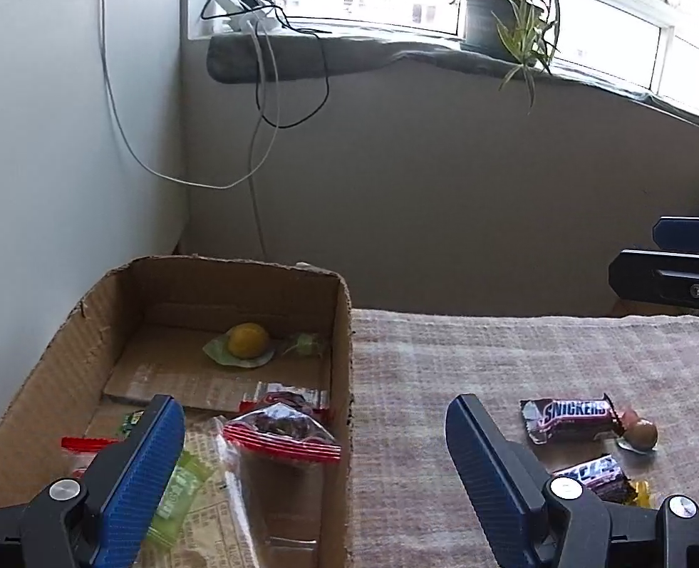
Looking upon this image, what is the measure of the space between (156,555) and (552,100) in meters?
0.793

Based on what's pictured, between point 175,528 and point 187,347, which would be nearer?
point 175,528

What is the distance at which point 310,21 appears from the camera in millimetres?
1183

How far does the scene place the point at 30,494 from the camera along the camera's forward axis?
0.167 meters

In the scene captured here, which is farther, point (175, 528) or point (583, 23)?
point (583, 23)

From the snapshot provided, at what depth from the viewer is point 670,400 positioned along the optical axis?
30.5cm

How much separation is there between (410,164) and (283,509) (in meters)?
0.596

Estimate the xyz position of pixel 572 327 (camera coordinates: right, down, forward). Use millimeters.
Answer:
(212, 41, 377)

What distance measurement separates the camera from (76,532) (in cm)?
6.0

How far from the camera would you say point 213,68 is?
23.22 inches

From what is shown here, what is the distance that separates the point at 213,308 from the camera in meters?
0.316

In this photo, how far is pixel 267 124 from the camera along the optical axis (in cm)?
64.9

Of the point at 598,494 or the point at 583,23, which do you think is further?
the point at 583,23

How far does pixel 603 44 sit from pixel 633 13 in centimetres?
20.7

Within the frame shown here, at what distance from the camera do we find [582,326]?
1.245ft

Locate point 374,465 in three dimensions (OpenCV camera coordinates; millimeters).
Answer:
(16, 109, 249)

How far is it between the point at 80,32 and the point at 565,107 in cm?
72.6

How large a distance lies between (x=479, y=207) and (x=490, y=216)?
0.030 m

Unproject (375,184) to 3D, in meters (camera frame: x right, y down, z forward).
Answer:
(0.045, -0.165, 0.713)

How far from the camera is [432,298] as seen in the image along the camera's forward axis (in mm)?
846

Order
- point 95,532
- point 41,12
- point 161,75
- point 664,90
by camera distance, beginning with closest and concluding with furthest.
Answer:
point 95,532
point 41,12
point 161,75
point 664,90

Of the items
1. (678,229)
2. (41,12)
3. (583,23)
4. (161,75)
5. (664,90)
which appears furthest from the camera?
(664,90)

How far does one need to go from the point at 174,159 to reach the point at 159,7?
0.782 feet
